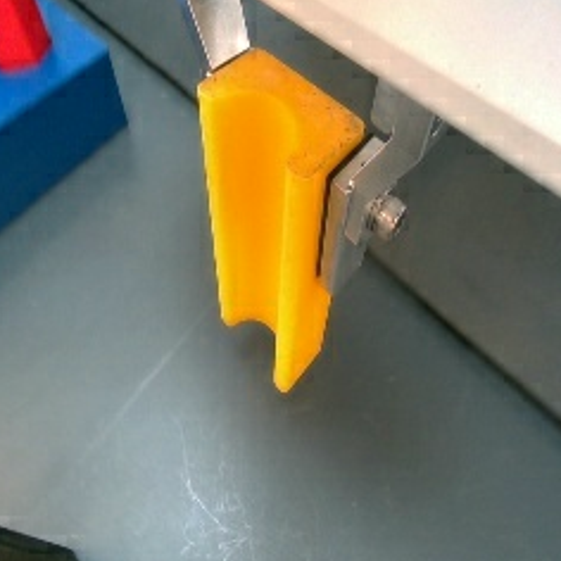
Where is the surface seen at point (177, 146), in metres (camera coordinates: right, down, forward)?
(-0.082, -0.080, 0.293)

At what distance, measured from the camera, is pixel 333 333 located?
9.00 inches

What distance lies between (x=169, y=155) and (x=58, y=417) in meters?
0.162

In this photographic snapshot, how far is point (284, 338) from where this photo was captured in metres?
0.154

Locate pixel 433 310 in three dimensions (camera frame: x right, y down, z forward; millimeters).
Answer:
(95, 14, 232)

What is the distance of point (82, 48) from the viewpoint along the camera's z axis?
259mm

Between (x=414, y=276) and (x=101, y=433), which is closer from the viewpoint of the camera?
(x=101, y=433)

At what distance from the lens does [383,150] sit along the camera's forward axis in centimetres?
10.5

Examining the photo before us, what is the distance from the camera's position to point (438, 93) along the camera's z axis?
70mm

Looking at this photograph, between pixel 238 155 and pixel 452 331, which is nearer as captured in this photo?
pixel 238 155

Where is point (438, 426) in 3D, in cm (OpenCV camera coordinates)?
(8.8, 6.1, 20.7)

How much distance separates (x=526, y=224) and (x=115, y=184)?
26.8 centimetres

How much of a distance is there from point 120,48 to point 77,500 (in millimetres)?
300

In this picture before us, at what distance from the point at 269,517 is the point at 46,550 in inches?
3.85

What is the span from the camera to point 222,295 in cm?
17.7

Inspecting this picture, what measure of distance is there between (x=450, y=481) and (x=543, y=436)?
0.197 feet

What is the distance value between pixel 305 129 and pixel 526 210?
0.158 m

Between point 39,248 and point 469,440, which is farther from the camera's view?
point 39,248

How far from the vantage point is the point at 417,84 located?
0.072 meters

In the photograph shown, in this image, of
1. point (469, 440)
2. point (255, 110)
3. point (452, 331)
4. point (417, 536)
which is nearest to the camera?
point (255, 110)

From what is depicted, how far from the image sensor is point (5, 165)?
0.234 metres

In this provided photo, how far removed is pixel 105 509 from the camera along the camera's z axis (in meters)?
0.180

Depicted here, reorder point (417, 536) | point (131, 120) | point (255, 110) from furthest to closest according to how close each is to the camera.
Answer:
point (131, 120), point (417, 536), point (255, 110)
